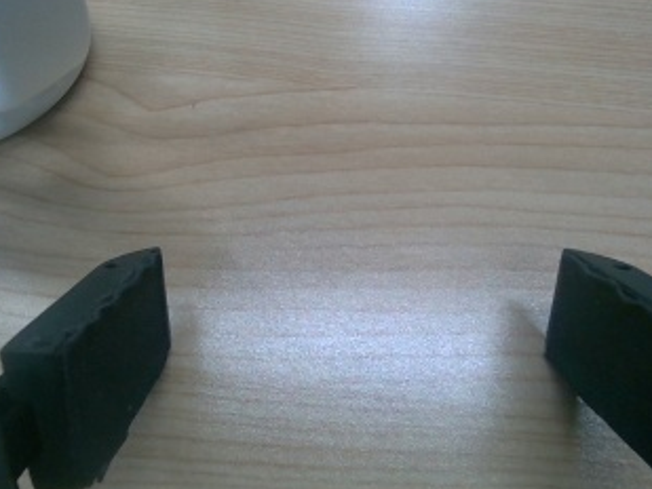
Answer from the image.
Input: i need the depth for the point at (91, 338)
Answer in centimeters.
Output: 6.4 centimeters
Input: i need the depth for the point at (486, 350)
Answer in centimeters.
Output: 10.3 centimeters
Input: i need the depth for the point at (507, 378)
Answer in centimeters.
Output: 10.1 centimeters
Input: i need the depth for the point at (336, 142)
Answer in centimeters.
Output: 13.0 centimeters
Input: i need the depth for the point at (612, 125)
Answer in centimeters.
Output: 13.4 centimeters
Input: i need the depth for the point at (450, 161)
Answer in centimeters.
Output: 12.7 centimeters
